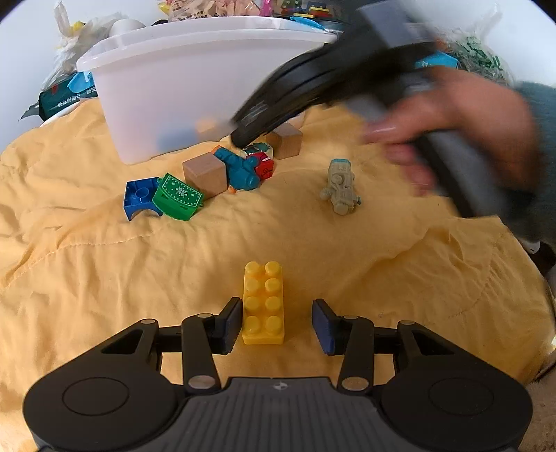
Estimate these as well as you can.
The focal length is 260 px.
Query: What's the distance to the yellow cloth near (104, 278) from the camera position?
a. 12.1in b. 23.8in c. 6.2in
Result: c
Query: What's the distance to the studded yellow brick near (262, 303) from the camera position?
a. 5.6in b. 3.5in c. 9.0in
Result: a
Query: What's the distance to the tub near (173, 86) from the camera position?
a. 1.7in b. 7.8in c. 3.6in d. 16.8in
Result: b
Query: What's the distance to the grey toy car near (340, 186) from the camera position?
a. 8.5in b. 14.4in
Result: a
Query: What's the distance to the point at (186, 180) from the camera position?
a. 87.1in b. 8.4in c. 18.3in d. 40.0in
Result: b
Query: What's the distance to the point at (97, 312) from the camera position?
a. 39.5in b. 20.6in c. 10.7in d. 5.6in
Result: d
